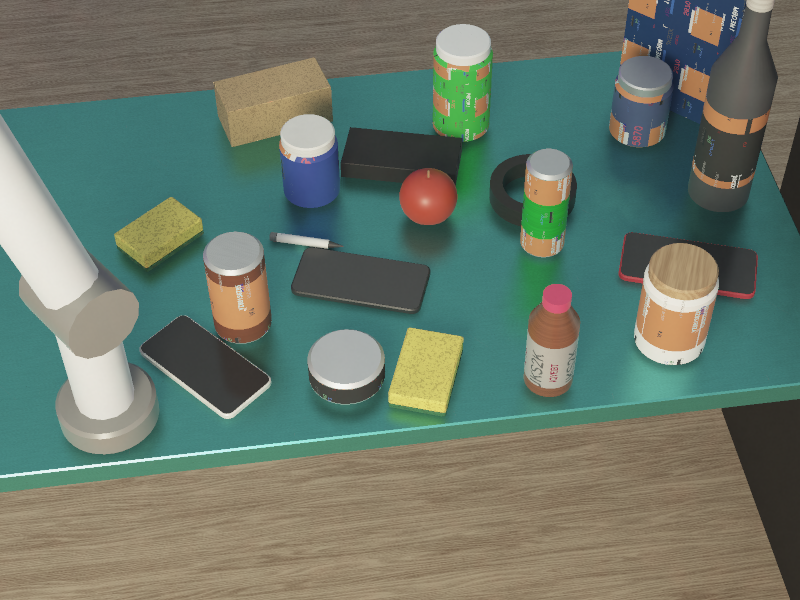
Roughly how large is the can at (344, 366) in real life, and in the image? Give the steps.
True size ≈ 8.3 cm
Edges: (308, 366), (384, 366)
Apparent size = 384 - 308 = 76 px
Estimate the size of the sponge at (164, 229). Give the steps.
True size ≈ 9.4 cm
Edges: (127, 255), (191, 212)
Apparent size = √((191 - 127)² + (255 - 212)²) = 77 px
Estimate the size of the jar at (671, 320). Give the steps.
True size ≈ 13.8 cm
Edges: (662, 363), (689, 244)
Apparent size = √((689 - 662)² + (363 - 244)²) = 122 px
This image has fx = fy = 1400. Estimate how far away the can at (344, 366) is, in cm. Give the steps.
Depth = focal length × true size / apparent size = 1400 × 8.3 / 76 = 152.9 cm
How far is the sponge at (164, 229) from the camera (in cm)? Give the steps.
Depth = focal length × true size / apparent size = 1400 × 9.4 / 77 = 170.9 cm
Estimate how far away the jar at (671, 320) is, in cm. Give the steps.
Depth = focal length × true size / apparent size = 1400 × 13.8 / 122 = 158.4 cm
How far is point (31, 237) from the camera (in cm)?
125.1
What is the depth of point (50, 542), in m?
2.46
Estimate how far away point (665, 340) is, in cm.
153.5
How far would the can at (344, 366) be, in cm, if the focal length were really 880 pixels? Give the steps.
Depth = focal length × true size / apparent size = 880 × 8.3 / 76 = 96.1 cm
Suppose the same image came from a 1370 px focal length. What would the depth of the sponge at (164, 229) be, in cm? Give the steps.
Depth = focal length × true size / apparent size = 1370 × 9.4 / 77 = 167.2 cm
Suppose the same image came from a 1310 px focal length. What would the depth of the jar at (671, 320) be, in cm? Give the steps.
Depth = focal length × true size / apparent size = 1310 × 13.8 / 122 = 148.2 cm
